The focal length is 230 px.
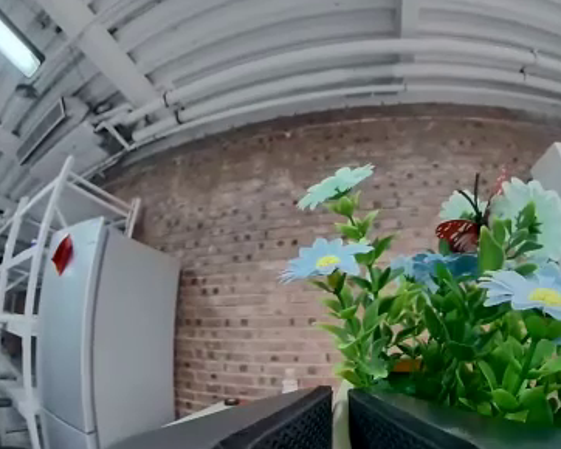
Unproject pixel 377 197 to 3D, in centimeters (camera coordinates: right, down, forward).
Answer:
(50.2, -15.7, 118.1)

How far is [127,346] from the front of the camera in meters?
0.901

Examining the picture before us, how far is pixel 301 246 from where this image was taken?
3.971ft

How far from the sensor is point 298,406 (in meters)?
0.073

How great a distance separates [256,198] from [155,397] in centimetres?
120.1

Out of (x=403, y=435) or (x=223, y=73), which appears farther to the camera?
(x=223, y=73)

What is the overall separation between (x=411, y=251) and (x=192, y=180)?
4.871 feet

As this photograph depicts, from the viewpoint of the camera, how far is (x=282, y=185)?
1.409 m

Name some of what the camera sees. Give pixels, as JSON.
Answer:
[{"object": "flowers", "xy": [499, 315]}]

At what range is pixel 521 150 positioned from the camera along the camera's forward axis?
99.8 centimetres

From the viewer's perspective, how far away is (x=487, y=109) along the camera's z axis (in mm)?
1190

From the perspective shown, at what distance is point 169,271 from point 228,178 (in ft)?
2.238

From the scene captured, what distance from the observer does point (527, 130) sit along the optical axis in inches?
40.63

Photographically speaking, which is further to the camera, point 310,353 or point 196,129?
point 196,129

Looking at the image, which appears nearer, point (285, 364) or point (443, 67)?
point (285, 364)

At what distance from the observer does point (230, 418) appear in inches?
2.50

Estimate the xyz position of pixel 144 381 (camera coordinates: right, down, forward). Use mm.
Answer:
(-686, 698, 922)

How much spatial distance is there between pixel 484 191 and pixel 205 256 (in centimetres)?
163.0
